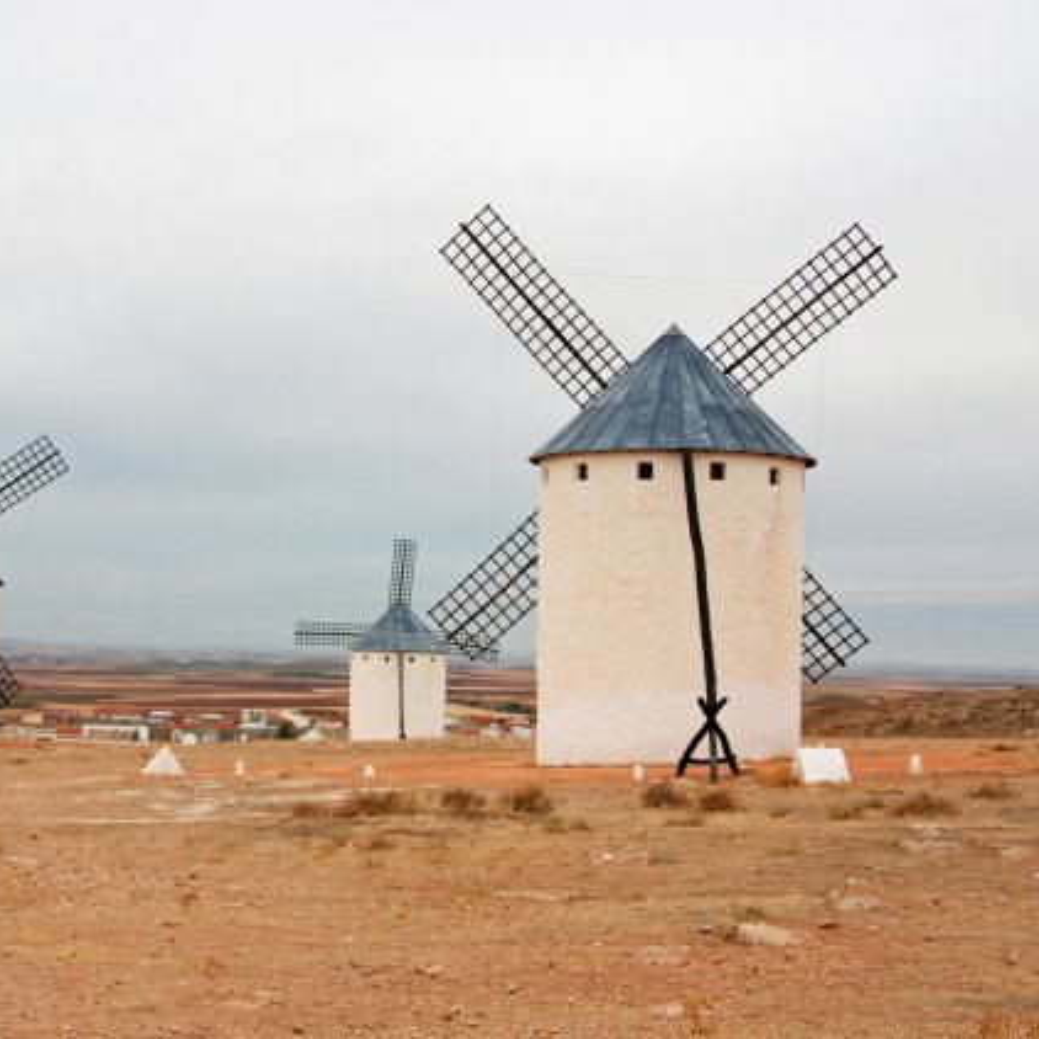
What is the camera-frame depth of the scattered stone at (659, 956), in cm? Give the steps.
Opposite edges: (637, 955), (686, 955)
Real span across the view: about 35.5 cm
Span in pixels = 686 - 637 = 49 px
Focal length: about 1490 px
Depth = focal length * real span / span in pixels = 1490 * 35.5 / 49 = 1079.5 cm
